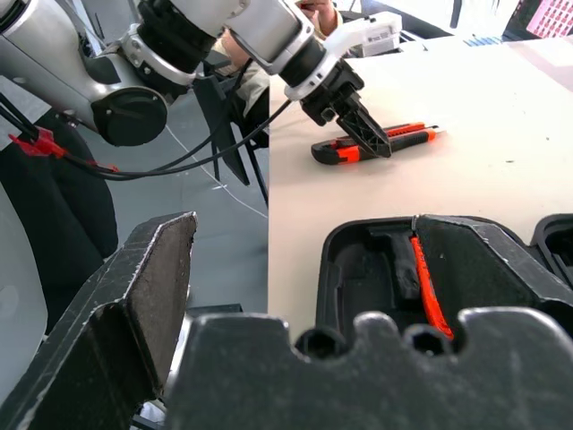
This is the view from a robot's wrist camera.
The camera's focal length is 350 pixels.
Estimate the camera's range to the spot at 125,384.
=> 6.2 centimeters.
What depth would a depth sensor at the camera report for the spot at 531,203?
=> 30.9 centimeters.
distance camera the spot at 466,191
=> 32.9 centimeters.
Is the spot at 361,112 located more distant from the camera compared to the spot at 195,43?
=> Yes.
